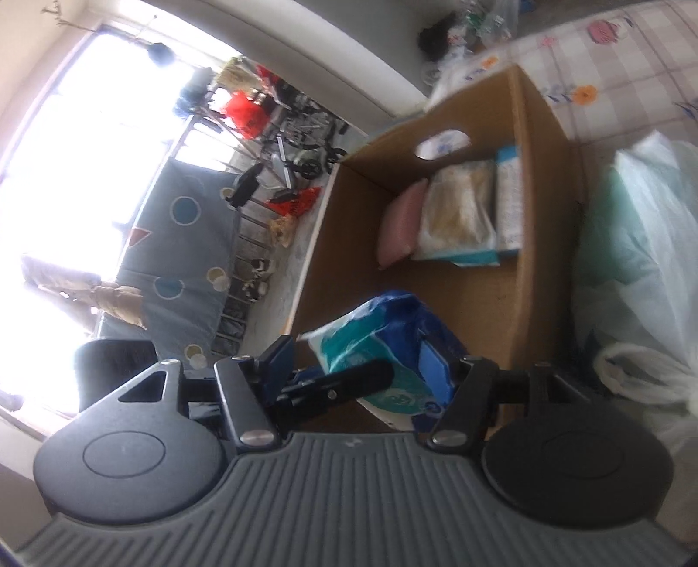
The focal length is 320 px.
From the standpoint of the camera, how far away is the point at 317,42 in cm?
131.1

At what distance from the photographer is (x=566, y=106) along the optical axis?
322mm

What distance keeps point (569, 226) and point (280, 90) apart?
182.1 centimetres

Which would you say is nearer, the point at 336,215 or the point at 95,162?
the point at 336,215

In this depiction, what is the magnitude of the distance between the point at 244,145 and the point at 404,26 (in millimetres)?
1413

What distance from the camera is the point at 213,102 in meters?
2.097

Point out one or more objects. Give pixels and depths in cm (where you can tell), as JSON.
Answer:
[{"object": "white plastic bag", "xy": [646, 244]}, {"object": "wheelchair", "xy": [306, 144], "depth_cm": 184.9}, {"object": "checked sheet", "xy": [633, 66]}]

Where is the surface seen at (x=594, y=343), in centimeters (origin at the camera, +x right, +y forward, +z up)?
(15.4, 16.4, -5.1)

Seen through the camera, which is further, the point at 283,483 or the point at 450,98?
the point at 450,98

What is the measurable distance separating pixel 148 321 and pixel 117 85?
77.14 inches

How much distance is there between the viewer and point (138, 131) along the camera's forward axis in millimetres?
2017

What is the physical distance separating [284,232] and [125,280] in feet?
3.991

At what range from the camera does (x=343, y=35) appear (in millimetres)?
1240

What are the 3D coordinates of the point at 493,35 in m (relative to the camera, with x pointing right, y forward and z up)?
(0.645, 1.140, 1.062)

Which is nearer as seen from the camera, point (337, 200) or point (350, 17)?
point (337, 200)

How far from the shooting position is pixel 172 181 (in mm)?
2055

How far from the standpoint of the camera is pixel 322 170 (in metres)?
2.124

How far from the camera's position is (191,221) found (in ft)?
7.008
